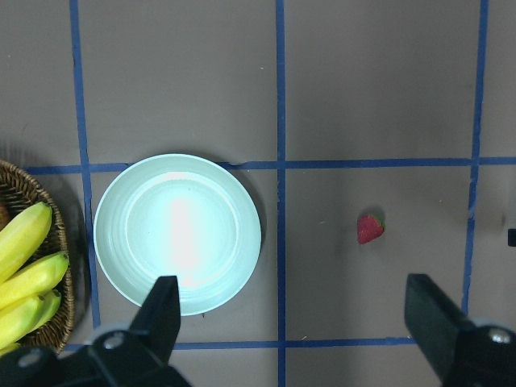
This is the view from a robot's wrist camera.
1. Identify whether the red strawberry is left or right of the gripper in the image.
right
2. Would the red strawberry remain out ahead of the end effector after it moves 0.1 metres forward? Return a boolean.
true
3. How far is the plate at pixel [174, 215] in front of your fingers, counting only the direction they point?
0.298 metres
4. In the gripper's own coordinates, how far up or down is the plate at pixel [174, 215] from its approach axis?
down by 0.053 metres
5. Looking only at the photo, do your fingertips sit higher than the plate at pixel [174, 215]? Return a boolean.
false
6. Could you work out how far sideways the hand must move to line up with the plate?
left by 0.129 metres
